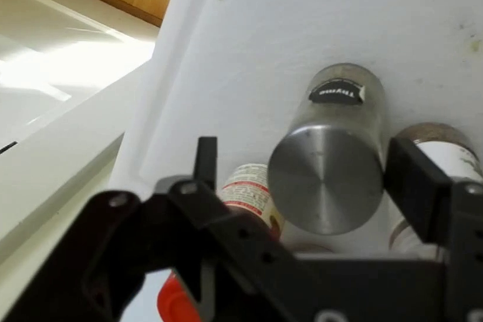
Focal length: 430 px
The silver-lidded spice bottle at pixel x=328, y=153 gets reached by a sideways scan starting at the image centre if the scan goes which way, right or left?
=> right
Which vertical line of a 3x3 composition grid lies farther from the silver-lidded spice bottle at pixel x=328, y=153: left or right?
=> left
